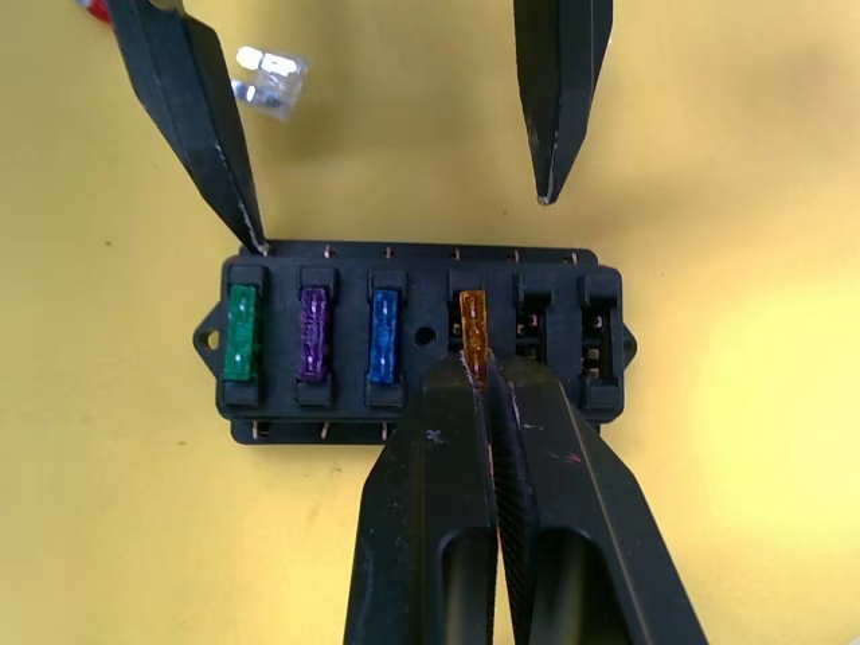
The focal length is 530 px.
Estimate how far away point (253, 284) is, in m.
0.122
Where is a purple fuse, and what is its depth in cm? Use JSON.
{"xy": [312, 335], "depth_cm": 12.0}
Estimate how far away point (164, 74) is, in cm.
10.3
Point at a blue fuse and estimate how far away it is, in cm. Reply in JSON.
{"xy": [386, 332], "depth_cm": 12.1}
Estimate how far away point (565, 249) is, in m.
0.140
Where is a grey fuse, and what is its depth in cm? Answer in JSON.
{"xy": [266, 75], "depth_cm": 14.1}
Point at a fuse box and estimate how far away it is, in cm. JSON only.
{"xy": [419, 347], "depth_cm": 12.4}
